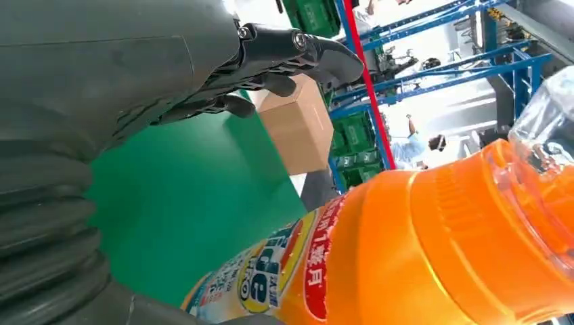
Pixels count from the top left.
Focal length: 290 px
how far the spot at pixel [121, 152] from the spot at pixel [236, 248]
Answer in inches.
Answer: Just about 10.8 inches.
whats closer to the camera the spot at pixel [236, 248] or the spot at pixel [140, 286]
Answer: the spot at pixel [140, 286]
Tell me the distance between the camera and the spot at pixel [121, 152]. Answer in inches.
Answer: Approximately 14.7 inches.
